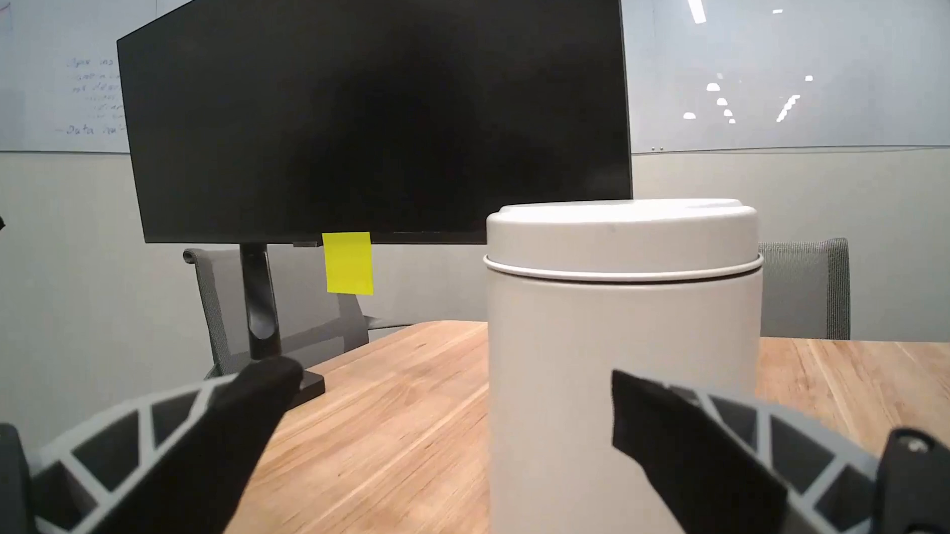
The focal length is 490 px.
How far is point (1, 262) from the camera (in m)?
1.309
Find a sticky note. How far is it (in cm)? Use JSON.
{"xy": [349, 253], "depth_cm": 59.7}
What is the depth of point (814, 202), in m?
2.221
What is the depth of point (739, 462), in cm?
6.9
